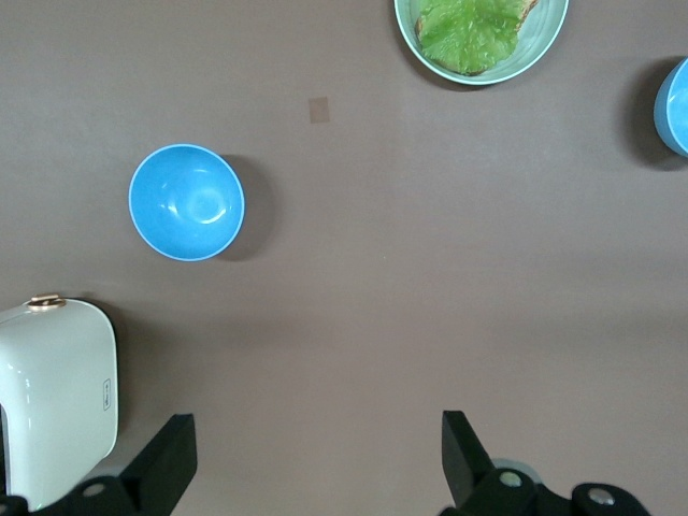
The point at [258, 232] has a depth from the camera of 53.9 centimetres.
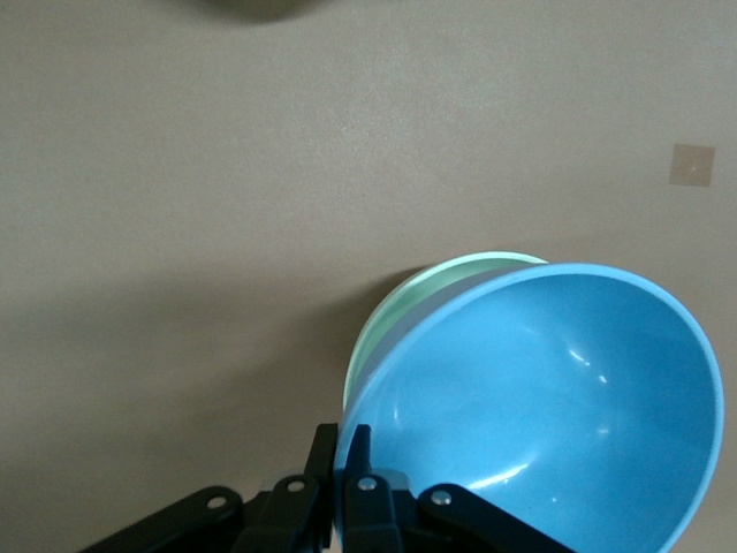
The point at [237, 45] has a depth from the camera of 21.1 centimetres.
